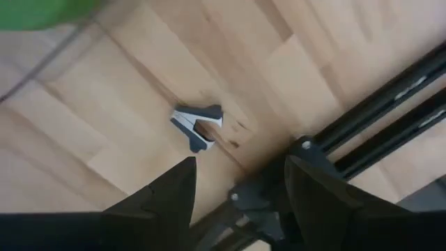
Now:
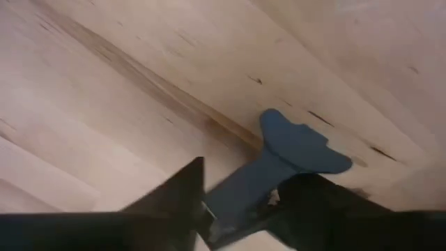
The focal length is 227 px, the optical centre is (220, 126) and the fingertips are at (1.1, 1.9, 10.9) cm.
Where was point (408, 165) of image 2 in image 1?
[251, 132]
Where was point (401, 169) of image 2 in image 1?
[249, 134]
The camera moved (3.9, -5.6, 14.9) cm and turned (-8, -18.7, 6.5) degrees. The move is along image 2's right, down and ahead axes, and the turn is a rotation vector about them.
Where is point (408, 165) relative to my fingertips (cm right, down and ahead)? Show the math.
In image 1: (251, 132)
Lens distortion: small
Corrected for the turn = (251, 132) rotated by (8, 18.7, -6.5) degrees = (332, 90)
Shift in x = 332 - 408 = -76 px
Pixels from centre = 332 - 220 = 112 px
Depth = (focal length * move right - pixels from centre * move ahead) / shift = (227 * 3.9 - 112 * 14.9) / (-76) = (885.3 - 1668.8) / (-76) = -783.5 / (-76) = 10.3 cm
Right of the camera = (x - centre x) * depth / focal length = (408 - 220) * 10.3 / 227 = 8.5 cm
Down from the camera = (y - centre y) * depth / focal length = (165 - 126) * 10.3 / 227 = 1.8 cm
From the fingertips = (right, down, depth) - fingertips = (8.5, 1.8, 10.3) - (1.1, 1.9, 10.9) = (7.4, -0.1, -0.6) cm
Is that point where the fingertips would close? no
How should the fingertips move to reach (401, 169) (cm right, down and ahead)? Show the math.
In image 1: (249, 134)
Lens distortion: small
Corrected for the turn = (249, 134) rotated by (8, 18.7, -6.5) degrees = (330, 93)
Shift in y = 93 - 169 = -76 px
Pixels from centre = 93 - 126 = -33 px
Depth = (focal length * move down - pixels from centre * move ahead) / shift = (227 * (-5.6) - (-33) * 14.9) / (-76) = (-1271.2 - (-491.7)) / (-76) = -779.5 / (-76) = 10.3 cm
Right of the camera ≈ 8.4 cm
Down from the camera ≈ 2.0 cm
From the fingertips = (right, down, depth) - fingertips = (8.4, 2.0, 10.3) - (1.1, 1.9, 10.9) = (7.3, 0.1, -0.6) cm
Is that point where the fingertips would close? no
